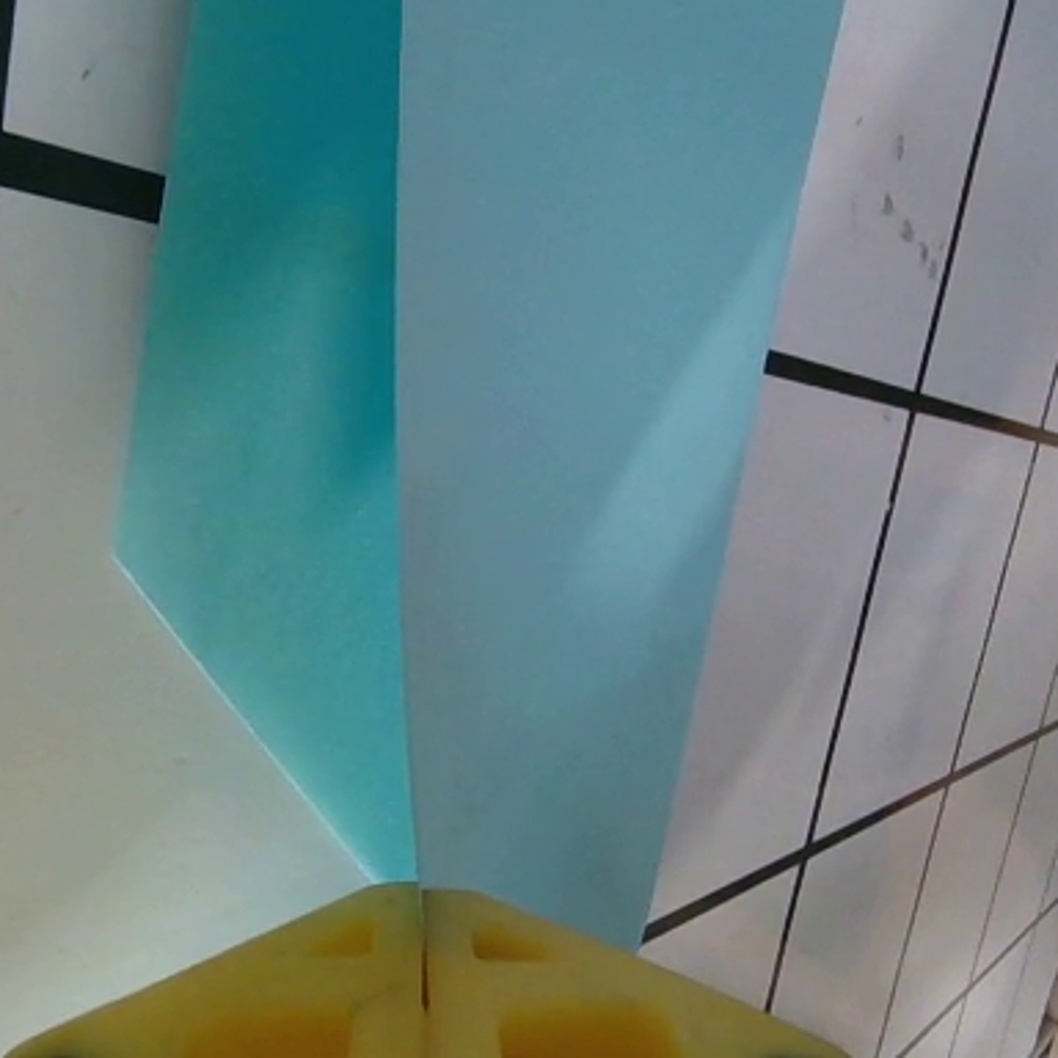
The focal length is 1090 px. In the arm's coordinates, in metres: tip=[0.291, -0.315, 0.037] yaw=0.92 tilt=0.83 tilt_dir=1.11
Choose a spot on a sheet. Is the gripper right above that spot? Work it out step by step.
Sheet: pixel (593, 348)
Spot straight below the gripper: (214, 823)
Offset right in the image ~ 0.061 m
Offset up in the image ~ 0.042 m
Image right, in the arm's axes = (cos(yaw), sin(yaw)) = (cos(0.92), sin(0.92)) = (0.606, 0.796)
Image up, in the arm's axes = (-sin(yaw), cos(yaw)) = (-0.796, 0.606)
Move = offset right * image right + offset up * image up = 0.061 * (0.606, 0.796) + 0.042 * (-0.796, 0.606) = (0.004, 0.074) m
New position = tip + move = (0.291, -0.315) + (0.004, 0.074) = (0.295, -0.241) m
Length of the move = sqrt(0.004**2 + 0.074**2) = 0.074 m
Lined up (within 0.02 m)? 0.074 >= 0.02, so no
